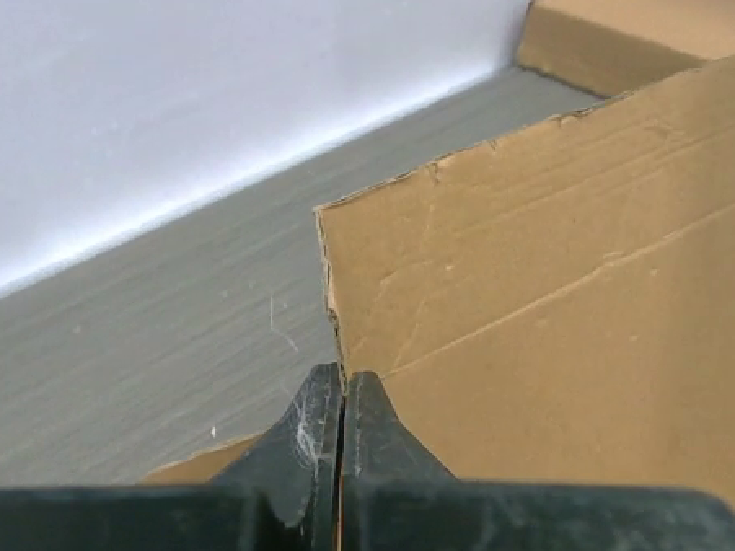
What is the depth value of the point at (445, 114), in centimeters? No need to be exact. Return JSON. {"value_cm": 64}
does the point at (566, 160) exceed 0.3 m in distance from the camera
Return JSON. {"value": false}
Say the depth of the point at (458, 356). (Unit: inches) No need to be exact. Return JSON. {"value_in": 8}
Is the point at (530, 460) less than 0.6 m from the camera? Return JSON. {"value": true}
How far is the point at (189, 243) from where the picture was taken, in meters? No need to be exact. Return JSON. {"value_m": 0.52}
